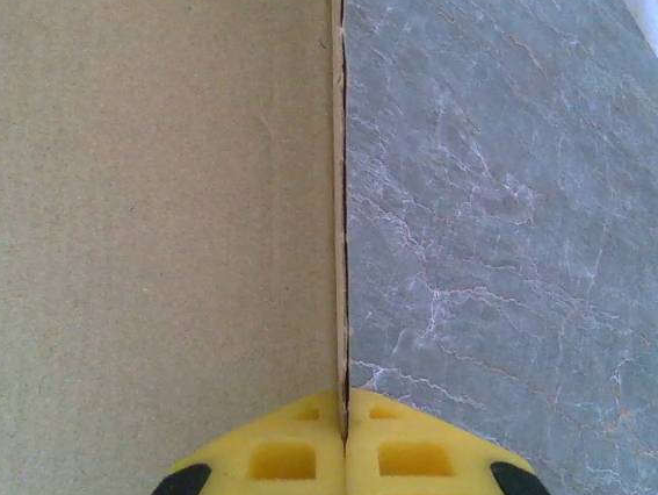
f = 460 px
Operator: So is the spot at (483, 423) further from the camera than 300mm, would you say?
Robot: No
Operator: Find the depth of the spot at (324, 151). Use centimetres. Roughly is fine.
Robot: Maybe 18cm.
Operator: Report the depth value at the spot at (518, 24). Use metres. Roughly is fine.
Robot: It's about 0.26m away.
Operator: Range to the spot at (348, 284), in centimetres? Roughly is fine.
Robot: Approximately 18cm.
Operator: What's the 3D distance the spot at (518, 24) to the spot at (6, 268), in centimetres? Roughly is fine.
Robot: Approximately 27cm.
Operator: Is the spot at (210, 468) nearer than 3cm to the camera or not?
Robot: No
